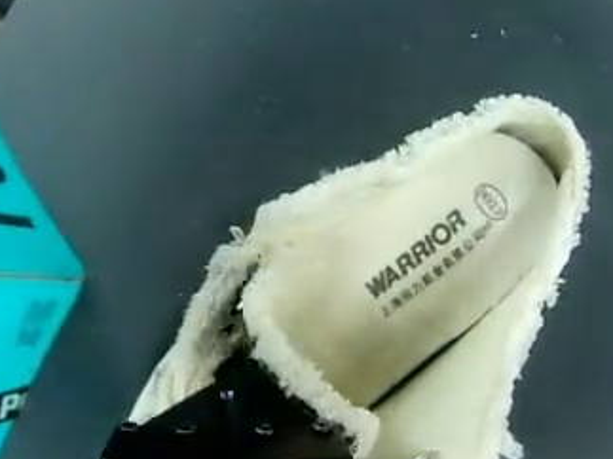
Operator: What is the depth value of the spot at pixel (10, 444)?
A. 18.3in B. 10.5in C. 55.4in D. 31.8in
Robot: B.
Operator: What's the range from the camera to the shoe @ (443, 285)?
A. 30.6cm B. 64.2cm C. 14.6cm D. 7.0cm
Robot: C.
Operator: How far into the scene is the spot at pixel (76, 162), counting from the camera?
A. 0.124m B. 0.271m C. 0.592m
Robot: B.
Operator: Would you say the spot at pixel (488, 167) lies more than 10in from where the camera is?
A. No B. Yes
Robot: A.
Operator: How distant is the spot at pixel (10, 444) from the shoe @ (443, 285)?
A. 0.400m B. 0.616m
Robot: A.
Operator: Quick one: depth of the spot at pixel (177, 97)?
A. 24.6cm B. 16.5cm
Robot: A.
